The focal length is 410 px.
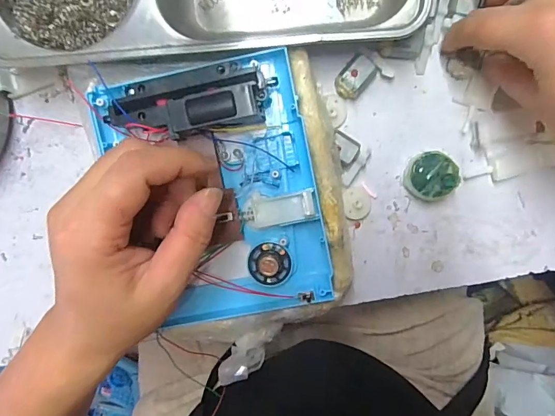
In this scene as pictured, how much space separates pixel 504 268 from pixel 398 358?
127 mm

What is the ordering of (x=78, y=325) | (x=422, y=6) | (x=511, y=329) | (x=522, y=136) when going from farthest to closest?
(x=511, y=329) → (x=522, y=136) → (x=422, y=6) → (x=78, y=325)

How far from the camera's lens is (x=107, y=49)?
10.26 inches

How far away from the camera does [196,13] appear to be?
0.283 metres

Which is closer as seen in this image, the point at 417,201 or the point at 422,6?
the point at 422,6

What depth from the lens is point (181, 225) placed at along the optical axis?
20.8 cm

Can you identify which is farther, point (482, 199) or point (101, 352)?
point (482, 199)

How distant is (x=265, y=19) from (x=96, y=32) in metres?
0.112

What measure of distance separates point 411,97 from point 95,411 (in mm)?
1077

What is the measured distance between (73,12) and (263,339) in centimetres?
24.9

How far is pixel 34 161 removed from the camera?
1.038ft

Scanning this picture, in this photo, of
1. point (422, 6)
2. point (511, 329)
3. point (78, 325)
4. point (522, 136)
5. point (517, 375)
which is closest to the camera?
point (78, 325)

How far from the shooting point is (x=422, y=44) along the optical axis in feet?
0.902

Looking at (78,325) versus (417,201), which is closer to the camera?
(78,325)

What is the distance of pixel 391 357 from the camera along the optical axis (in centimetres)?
36.8

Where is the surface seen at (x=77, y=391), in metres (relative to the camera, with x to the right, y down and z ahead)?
(-0.112, 0.103, 0.230)

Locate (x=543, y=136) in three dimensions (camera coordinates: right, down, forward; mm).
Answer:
(179, -48, 277)

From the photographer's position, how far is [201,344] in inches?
16.39

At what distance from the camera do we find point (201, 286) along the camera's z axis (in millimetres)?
284

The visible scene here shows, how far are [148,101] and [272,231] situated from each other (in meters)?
0.112

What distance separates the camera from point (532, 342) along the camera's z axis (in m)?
0.565

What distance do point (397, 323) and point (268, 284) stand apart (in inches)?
5.92

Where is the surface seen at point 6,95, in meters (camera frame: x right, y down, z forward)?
(-0.198, -0.082, 0.300)
